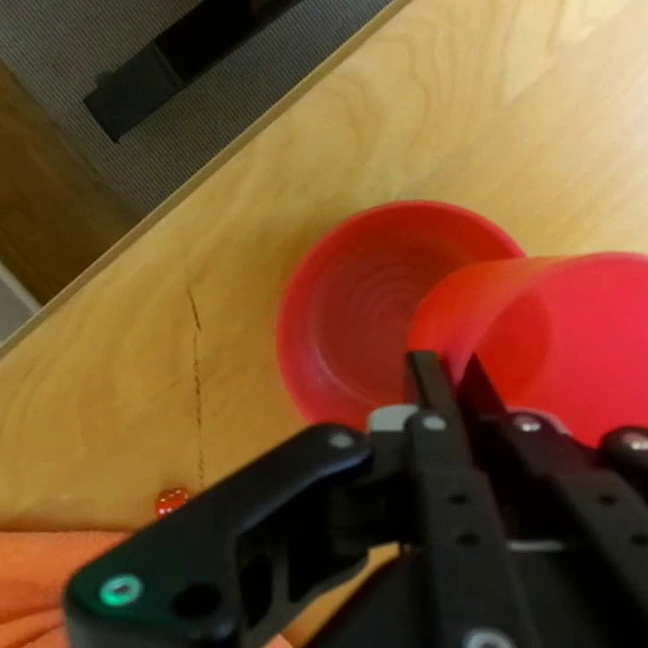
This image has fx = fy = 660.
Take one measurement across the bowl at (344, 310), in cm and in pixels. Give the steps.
True size ≈ 10.7 cm
Opposite edges: (293, 403), (453, 205)
Apparent size = √((453 - 293)² + (403 - 205)²) = 255 px
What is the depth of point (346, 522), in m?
0.122
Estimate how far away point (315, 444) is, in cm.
11.7
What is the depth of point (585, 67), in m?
0.315
